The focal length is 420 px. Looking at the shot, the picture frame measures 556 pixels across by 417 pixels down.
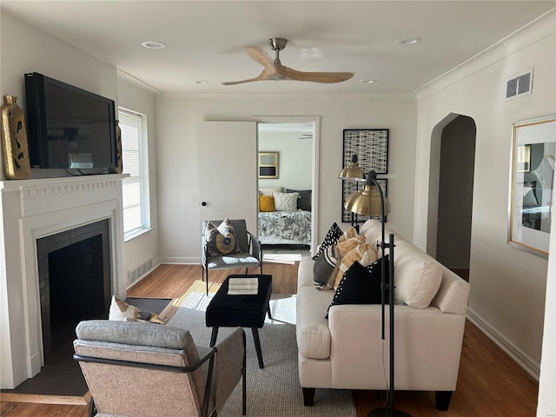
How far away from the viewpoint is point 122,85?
479 centimetres

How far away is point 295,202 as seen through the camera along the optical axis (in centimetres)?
826

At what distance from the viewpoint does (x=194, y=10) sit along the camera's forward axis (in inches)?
103

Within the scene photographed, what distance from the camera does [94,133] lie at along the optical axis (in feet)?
11.8

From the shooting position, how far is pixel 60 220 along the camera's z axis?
10.4 ft

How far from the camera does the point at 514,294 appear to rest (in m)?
3.22

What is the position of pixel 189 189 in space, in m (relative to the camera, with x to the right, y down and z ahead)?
(-1.28, -0.27, 6.04)

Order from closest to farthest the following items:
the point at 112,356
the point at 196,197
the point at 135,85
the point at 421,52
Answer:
the point at 112,356
the point at 421,52
the point at 135,85
the point at 196,197

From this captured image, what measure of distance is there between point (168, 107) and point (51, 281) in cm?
302

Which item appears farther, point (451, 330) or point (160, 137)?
point (160, 137)

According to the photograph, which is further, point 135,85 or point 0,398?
point 135,85

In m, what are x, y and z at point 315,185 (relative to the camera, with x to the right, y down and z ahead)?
(0.54, -0.33, 5.93)

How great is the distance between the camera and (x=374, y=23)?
9.33 feet

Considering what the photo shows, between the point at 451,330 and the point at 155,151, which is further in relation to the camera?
the point at 155,151

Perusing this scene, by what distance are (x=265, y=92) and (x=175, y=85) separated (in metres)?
1.24

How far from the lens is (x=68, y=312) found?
12.8 feet

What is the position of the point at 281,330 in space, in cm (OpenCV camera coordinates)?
(3, 108, 368)

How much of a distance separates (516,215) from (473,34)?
1.40 m

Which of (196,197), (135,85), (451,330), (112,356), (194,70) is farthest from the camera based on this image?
(196,197)

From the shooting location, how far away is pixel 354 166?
4078 millimetres

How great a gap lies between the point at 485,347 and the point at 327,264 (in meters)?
1.48

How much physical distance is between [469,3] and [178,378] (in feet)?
8.54

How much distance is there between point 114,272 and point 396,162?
3.97 meters
